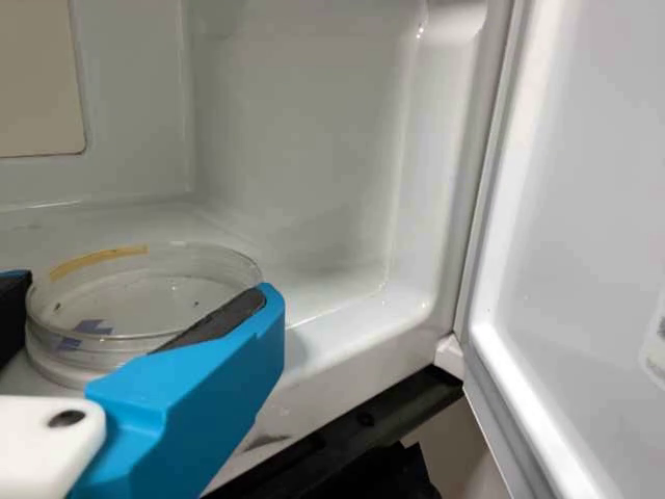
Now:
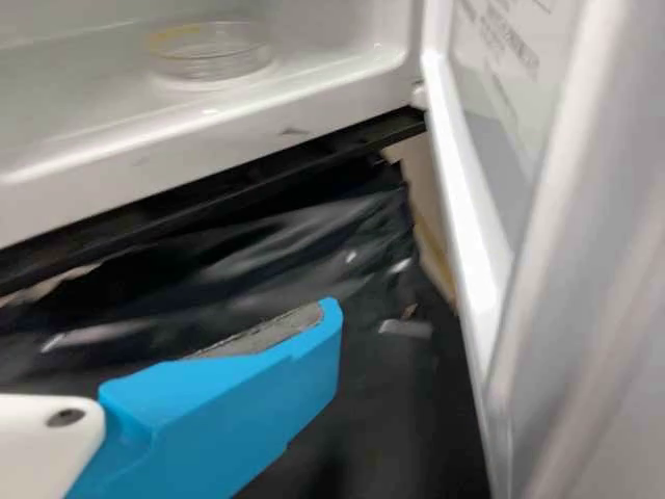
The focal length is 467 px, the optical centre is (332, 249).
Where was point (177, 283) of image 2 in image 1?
out of view
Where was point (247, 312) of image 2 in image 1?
out of view
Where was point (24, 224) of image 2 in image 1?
out of view
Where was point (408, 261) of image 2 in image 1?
out of view
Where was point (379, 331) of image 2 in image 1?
out of view
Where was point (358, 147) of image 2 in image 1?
[365, 444]
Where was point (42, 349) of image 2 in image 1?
out of view
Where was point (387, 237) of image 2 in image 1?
out of view
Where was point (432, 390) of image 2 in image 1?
out of view
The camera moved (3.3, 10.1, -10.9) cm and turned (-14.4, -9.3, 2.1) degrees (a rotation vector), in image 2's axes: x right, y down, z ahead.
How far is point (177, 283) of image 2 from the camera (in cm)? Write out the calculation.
Match in image 1: out of view, so can't triangulate
Estimated depth ≈ 31.6 cm
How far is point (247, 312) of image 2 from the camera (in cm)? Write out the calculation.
Match in image 1: out of view, so can't triangulate
Estimated depth ≈ 29.7 cm
